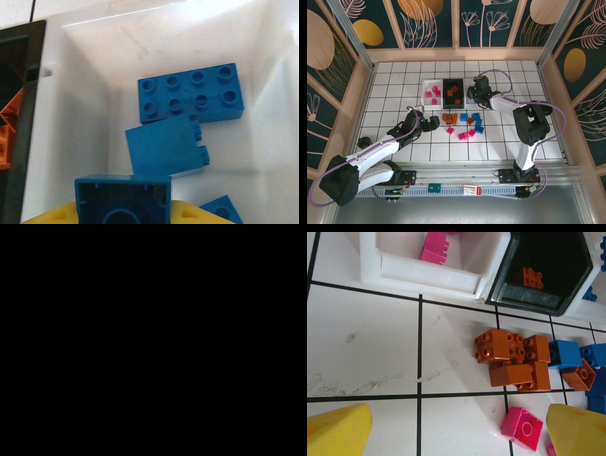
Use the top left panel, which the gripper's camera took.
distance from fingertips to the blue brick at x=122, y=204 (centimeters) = 1.2
